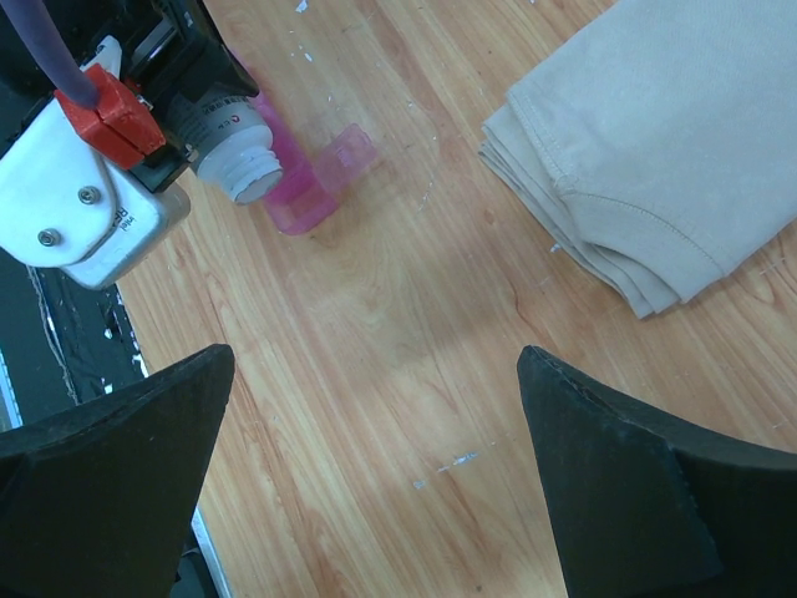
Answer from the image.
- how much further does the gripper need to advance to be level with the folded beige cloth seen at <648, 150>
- 136 mm
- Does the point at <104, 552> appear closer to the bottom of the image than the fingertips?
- yes
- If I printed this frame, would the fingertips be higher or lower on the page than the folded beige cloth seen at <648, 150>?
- lower
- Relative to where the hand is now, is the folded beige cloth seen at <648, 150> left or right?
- right
